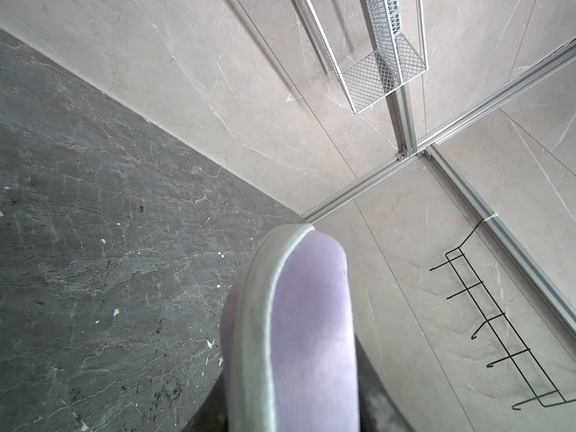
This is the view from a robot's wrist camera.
1. The surface at 120,304 or the surface at 406,409: which one is farther away from the camera?
the surface at 406,409
2. The surface at 35,120 or the surface at 316,171: which one is farther away from the camera?
the surface at 316,171
3. The surface at 336,163 or the surface at 21,239: which one is farther away from the camera?
the surface at 336,163
4. Please tell me the depth of the surface at 543,36 as seen from the camera. Give it in cm. No need to be exact.
58 cm
5. What's the straight distance from the surface at 336,163 over to the surface at 406,409? Give it in cm. No need to be exact.
65 cm
